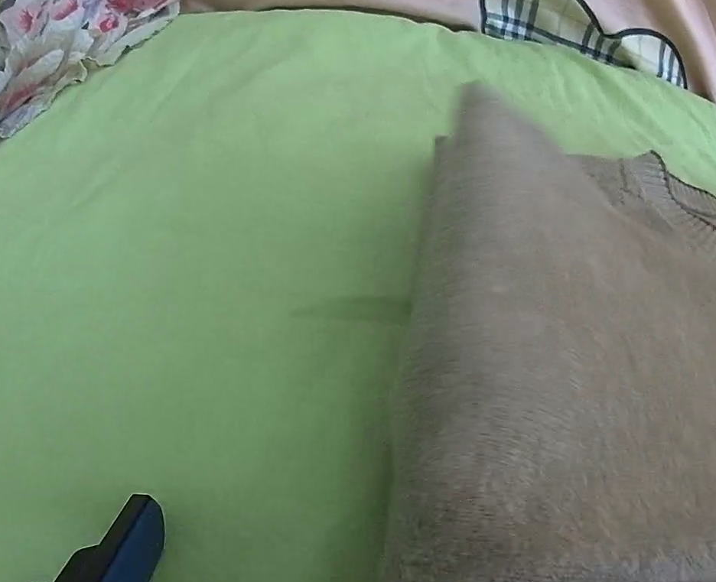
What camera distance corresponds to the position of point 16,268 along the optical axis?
174 millimetres

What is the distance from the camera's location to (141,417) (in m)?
0.13

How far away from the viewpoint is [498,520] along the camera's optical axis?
8.2 cm

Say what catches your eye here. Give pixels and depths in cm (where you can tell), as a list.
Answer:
- green sheet [159, 323]: 15.7 cm
- beige sweater [619, 400]

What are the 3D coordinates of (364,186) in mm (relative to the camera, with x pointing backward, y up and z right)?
(-209, 47, 3)

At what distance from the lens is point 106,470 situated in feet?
0.39

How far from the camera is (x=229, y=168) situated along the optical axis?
0.703 ft

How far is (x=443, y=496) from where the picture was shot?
3.50 inches

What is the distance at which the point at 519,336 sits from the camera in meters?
0.12

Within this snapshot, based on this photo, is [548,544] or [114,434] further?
[114,434]

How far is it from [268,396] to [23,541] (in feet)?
0.30

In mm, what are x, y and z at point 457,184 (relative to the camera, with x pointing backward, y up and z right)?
(-171, 40, 37)

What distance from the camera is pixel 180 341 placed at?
6.00 inches

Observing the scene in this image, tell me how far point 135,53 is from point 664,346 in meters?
0.39

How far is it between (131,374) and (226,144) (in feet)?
0.44

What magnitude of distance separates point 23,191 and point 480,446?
0.848ft

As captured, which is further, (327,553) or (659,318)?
(659,318)

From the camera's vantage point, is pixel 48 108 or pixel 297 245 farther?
pixel 48 108
